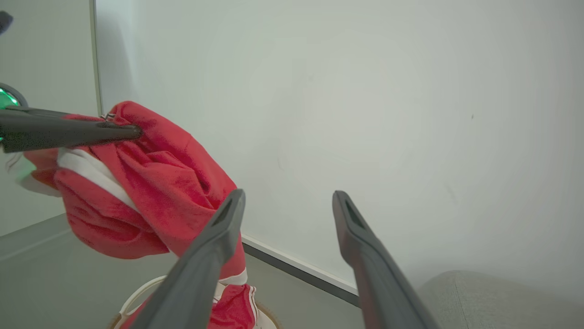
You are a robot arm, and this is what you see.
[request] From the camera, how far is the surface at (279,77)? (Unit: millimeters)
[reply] 582mm
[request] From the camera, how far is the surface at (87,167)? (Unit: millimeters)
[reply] 147mm
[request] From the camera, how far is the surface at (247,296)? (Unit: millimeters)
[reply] 462mm
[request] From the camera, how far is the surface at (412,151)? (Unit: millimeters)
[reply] 501mm
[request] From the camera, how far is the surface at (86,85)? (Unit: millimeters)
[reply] 646mm
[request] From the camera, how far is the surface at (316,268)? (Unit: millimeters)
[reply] 714mm
